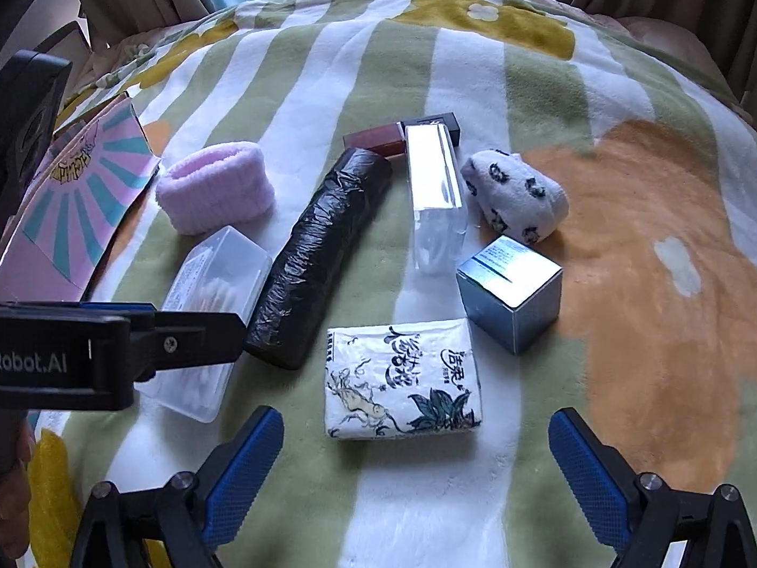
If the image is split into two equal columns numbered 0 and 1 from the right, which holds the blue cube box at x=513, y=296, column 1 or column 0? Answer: Column 0.
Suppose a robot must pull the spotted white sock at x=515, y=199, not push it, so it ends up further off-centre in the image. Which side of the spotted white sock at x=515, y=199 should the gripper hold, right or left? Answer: Right.
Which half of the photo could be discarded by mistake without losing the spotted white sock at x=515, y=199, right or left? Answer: Left.
